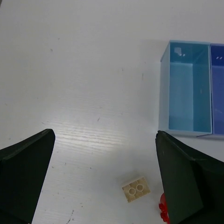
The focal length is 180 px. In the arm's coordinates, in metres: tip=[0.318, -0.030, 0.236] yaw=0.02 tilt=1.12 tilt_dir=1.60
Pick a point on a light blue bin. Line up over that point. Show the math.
Light blue bin: at (164, 93)
Spot straight below the gripper: (108, 148)
Gap right in the image ≈ 0.107 m
Gap up in the image ≈ 0.103 m
Image right, in the arm's axes = (cos(yaw), sin(yaw)) = (cos(0.02), sin(0.02)) = (1.000, 0.020)
Image up, in the arm's axes = (-sin(yaw), cos(yaw)) = (-0.020, 1.000)
Move = gap right * image right + gap up * image up = 0.107 * (1.000, 0.020) + 0.103 * (-0.020, 1.000) = (0.105, 0.105) m
Target = tip + move = (0.318, -0.030) + (0.105, 0.105) = (0.423, 0.075) m
Distance to move = sqrt(0.105^2 + 0.105^2) = 0.148 m
Lined up before the move (within 0.02 m)? 0.148 >= 0.02, so no
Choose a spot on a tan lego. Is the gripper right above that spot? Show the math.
Tan lego: at (135, 188)
Spot straight below the gripper: (108, 148)
Gap right in the image ≈ 0.052 m
Gap up in the image ≈ -0.073 m
Image right, in the arm's axes = (cos(yaw), sin(yaw)) = (cos(0.02), sin(0.02)) = (1.000, 0.020)
Image up, in the arm's axes = (-sin(yaw), cos(yaw)) = (-0.020, 1.000)
Move = gap right * image right + gap up * image up = 0.052 * (1.000, 0.020) + (-0.073) * (-0.020, 1.000) = (0.053, -0.072) m
Target = tip + move = (0.318, -0.030) + (0.053, -0.072) = (0.371, -0.102) m
Distance to move = sqrt(0.053^2 + (-0.072)^2) = 0.089 m
Lined up (within 0.02 m)? 0.089 >= 0.02, so no
